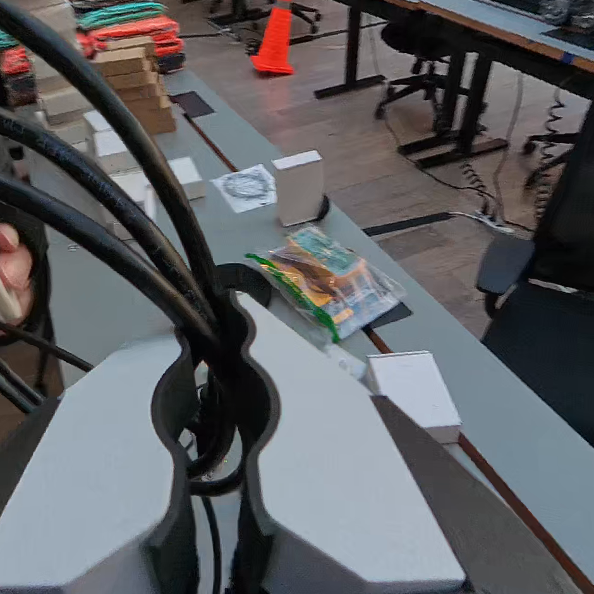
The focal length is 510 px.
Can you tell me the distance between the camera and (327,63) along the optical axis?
14.523 ft

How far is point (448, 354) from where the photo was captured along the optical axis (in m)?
0.987

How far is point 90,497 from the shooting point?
0.069m

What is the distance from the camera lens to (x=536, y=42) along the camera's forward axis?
204.6 cm

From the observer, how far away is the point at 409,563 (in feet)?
0.218

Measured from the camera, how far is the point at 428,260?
2.440 meters

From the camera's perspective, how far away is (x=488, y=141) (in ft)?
10.466

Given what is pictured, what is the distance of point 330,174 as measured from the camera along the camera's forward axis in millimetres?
3041

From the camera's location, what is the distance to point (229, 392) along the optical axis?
125mm
